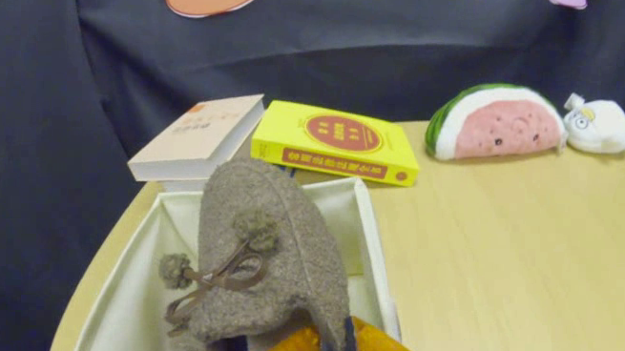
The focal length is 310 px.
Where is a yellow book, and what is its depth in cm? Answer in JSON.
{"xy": [326, 140], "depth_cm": 46.9}
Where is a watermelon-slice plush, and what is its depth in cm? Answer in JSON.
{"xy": [500, 121], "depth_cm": 49.1}
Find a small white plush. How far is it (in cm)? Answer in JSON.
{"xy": [602, 131], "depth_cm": 47.9}
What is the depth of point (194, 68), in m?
0.70
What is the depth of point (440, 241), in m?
0.38
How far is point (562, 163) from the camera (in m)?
0.51
